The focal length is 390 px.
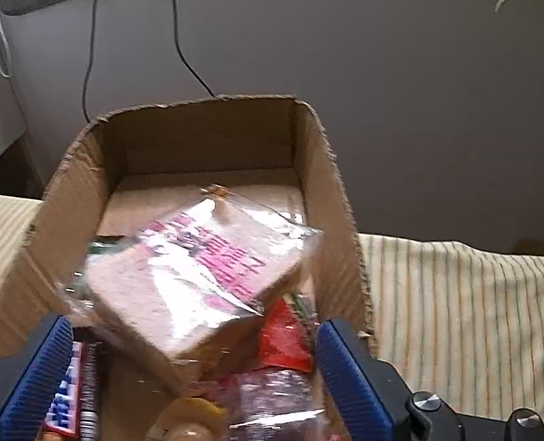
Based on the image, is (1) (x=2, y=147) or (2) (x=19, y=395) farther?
(1) (x=2, y=147)

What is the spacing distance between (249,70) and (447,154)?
1.032 feet

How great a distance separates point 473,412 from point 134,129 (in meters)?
0.313

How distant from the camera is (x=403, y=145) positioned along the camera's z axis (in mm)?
547

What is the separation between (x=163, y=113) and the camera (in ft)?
0.963

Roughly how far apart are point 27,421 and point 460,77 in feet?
1.818

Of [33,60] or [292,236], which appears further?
[33,60]

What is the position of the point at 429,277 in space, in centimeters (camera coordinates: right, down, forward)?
(10.6, 3.7, 24.3)

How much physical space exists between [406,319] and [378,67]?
0.366 metres

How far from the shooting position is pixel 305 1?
0.435 metres

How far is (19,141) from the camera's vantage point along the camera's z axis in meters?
0.665

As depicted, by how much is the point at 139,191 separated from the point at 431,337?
242 mm

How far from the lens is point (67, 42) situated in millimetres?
503

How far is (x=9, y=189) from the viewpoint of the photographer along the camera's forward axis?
0.696 m

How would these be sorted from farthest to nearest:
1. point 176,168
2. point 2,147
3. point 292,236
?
point 2,147
point 176,168
point 292,236

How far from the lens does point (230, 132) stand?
0.306 metres

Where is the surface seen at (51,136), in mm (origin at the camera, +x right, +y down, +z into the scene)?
(-407, -161, 639)

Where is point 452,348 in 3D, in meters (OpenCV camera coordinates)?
(0.111, 0.074, 0.208)

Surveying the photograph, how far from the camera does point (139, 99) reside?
1.833 ft

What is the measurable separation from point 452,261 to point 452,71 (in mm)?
327

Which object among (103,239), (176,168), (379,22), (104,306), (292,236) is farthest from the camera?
(379,22)

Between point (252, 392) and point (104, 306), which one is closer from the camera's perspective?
point (252, 392)

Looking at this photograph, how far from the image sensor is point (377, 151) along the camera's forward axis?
22.17 inches
